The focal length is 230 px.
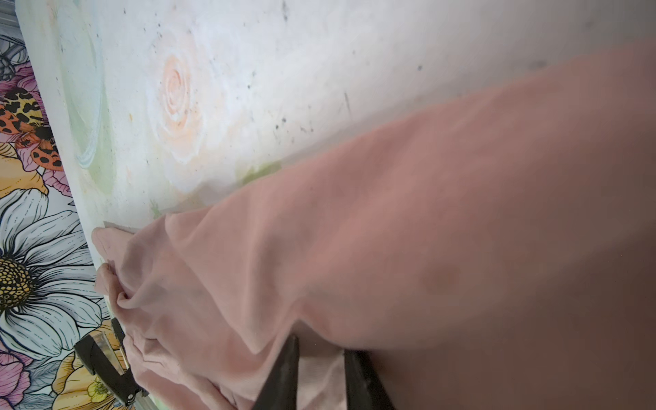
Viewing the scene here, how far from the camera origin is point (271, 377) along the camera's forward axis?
7.0 centimetres

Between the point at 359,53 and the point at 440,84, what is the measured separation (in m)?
0.03

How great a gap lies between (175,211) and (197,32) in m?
0.12

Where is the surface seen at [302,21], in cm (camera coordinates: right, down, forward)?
(-0.7, -6.3, 8.1)

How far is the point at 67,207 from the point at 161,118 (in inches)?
22.20

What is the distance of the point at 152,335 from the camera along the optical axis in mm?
244

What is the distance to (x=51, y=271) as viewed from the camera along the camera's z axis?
0.48m

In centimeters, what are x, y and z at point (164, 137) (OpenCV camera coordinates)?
(-11.3, -5.2, 16.5)

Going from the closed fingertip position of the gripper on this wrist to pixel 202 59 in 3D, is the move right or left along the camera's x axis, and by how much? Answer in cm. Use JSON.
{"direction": "left", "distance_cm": 6.1}

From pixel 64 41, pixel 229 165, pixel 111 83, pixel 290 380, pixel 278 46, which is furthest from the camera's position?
pixel 64 41

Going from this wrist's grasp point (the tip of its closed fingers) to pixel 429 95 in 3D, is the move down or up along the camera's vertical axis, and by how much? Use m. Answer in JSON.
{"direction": "up", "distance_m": 0.081}

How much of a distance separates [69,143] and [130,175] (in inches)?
10.88

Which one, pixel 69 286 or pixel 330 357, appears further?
pixel 69 286

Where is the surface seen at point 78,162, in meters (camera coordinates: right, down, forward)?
(-0.394, -0.079, 0.370)

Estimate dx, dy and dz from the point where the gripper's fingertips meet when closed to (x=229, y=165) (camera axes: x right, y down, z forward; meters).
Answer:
(-0.049, -0.075, 0.031)

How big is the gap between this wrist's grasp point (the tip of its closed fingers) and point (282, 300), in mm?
24

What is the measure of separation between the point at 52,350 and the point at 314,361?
2.324 feet

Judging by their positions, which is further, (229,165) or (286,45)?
(229,165)

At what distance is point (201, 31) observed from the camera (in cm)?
11.4

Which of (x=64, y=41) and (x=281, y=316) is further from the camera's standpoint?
(x=64, y=41)

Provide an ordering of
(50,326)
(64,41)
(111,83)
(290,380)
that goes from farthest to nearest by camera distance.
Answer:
(50,326)
(64,41)
(111,83)
(290,380)

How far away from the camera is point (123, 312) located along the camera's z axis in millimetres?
285

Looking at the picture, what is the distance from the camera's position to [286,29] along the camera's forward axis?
0.09 meters

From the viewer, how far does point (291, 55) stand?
0.09 m

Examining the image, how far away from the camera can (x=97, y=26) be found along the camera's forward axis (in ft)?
0.63

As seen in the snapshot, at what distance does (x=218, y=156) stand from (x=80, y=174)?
0.43 metres

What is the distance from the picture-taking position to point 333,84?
0.08 m
